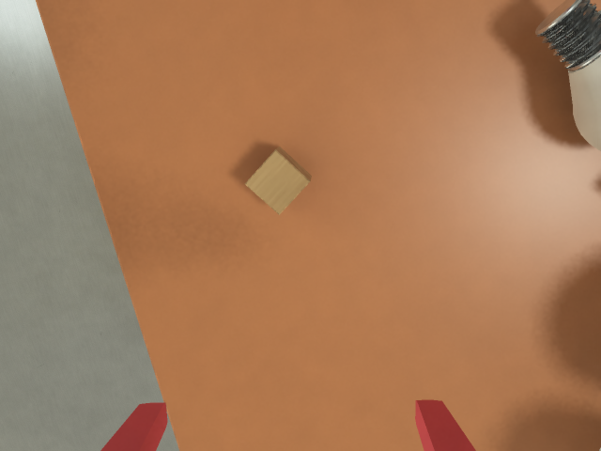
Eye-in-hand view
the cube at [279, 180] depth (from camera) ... 0.258 metres
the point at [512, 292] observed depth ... 0.291 metres
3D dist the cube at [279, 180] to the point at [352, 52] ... 0.080 metres
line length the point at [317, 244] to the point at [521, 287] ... 0.122 metres
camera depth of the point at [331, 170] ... 0.280 metres
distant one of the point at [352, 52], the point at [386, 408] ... the point at [386, 408]
